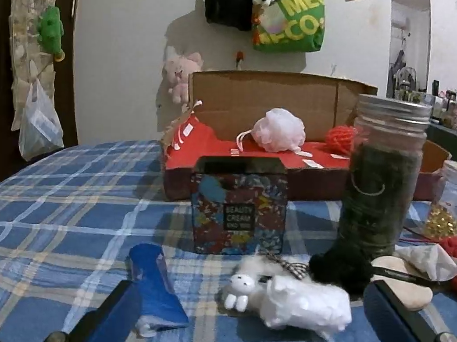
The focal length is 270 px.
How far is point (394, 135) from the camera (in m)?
0.15
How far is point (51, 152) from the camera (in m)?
0.91
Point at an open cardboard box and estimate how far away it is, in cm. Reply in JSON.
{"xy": [316, 176], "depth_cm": 27.1}
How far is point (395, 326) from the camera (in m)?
0.08
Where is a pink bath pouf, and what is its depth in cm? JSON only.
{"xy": [279, 129], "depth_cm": 42.1}
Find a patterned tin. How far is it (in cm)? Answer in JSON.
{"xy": [240, 206], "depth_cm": 18.7}
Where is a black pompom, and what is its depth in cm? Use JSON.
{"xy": [340, 267], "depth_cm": 15.9}
